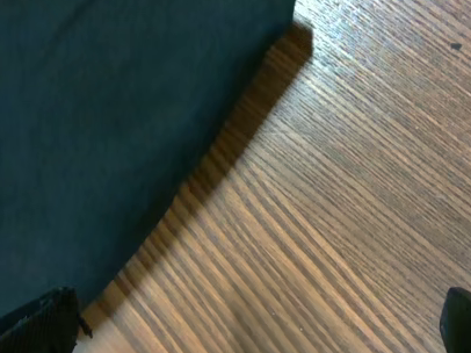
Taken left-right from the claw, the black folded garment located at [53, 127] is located 10.3 centimeters to the left.
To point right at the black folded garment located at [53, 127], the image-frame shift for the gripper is up.
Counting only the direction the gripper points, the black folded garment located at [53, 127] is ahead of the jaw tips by 10.5 centimeters.
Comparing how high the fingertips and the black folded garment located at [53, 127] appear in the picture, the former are lower.
